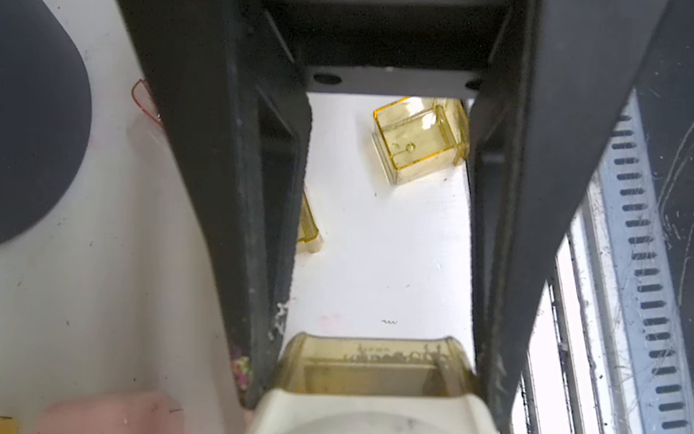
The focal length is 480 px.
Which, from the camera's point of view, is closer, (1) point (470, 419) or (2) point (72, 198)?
(1) point (470, 419)

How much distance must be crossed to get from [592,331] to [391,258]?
147 millimetres

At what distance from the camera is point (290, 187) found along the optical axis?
0.406 feet

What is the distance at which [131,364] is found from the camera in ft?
1.053

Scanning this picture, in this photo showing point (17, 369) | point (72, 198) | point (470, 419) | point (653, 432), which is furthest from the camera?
point (72, 198)

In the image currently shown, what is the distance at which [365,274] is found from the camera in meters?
0.335

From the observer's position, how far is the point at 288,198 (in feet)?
0.402

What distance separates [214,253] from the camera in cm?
9.6

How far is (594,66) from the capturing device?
3.01 inches

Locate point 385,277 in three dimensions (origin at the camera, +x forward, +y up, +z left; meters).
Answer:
(0.335, -0.042, -0.028)

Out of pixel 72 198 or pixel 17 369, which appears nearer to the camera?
pixel 17 369

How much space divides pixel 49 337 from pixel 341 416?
13.07 inches

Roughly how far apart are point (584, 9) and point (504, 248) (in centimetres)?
3.7

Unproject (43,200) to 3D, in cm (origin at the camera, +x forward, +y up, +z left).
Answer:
(34.2, 0.8, 20.7)

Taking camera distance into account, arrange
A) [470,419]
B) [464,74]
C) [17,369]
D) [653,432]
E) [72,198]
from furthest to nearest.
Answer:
[72,198]
[17,369]
[653,432]
[464,74]
[470,419]

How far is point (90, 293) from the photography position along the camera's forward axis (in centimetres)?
33.5

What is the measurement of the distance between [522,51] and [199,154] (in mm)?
59

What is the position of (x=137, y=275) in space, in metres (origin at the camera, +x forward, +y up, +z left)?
(0.338, -0.040, 0.145)

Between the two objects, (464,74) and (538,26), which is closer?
(538,26)

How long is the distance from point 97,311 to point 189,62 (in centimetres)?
29.5

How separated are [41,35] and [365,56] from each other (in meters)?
0.279

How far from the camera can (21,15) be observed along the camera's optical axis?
0.291 m

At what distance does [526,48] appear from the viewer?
0.260 feet
